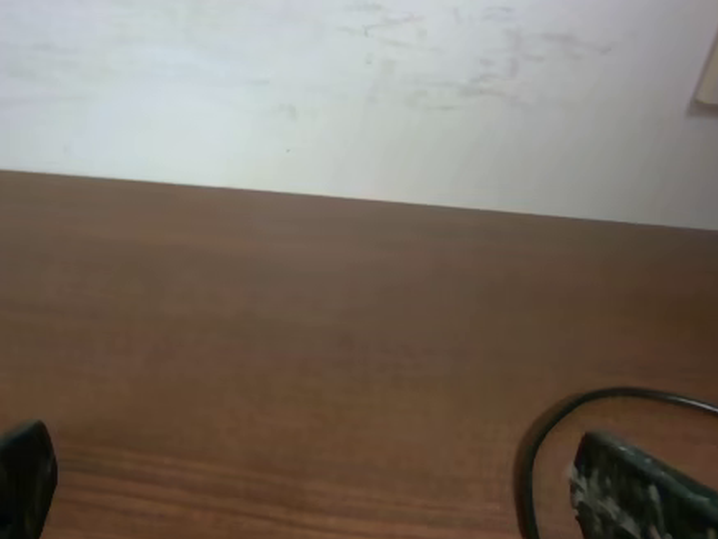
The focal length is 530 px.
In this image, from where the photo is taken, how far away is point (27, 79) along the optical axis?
56.5 centimetres

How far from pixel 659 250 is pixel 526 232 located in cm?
13.6

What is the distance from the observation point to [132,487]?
27.4 cm

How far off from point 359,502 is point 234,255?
0.28 metres

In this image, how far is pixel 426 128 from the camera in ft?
1.95

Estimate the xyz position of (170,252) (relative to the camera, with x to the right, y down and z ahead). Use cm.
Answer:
(-17.8, -1.6, 49.0)

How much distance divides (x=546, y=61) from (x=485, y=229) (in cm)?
18.1

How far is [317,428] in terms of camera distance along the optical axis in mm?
323

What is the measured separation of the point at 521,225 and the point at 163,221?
38.9 centimetres

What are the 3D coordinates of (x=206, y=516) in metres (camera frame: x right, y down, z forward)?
(-0.077, 0.125, 0.264)

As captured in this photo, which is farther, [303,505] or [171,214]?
[171,214]

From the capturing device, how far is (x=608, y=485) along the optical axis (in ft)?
0.29

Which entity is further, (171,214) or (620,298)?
(171,214)

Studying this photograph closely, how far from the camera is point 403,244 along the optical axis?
1.794 feet

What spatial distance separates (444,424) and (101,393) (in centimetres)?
21.8

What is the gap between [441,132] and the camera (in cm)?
59.5

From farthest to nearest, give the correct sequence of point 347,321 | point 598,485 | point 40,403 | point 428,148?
point 428,148 > point 347,321 > point 40,403 > point 598,485

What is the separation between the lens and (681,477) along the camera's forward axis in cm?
7.8

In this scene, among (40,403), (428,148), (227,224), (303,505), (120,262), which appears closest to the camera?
(303,505)

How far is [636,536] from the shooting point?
0.275 ft

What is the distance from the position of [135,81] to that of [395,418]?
46.3 cm

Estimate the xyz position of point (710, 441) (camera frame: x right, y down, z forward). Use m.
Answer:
(0.221, 0.108, 0.352)

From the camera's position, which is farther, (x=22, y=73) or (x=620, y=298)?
(x=22, y=73)
